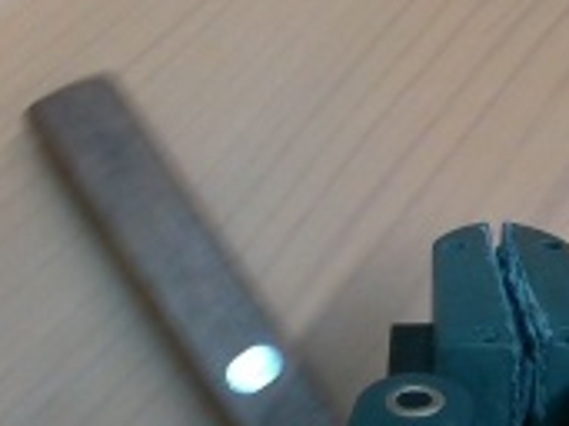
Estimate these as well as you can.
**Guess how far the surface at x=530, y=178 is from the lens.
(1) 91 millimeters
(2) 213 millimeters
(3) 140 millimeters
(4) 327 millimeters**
(3) 140 millimeters

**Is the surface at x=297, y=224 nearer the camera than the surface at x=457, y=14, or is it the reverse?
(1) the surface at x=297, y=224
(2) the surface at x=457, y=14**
(1) the surface at x=297, y=224

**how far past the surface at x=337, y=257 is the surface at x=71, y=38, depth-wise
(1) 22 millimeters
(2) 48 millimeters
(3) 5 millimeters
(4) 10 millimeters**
(1) 22 millimeters

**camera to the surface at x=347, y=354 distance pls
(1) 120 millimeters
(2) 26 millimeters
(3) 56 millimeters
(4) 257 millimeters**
(1) 120 millimeters

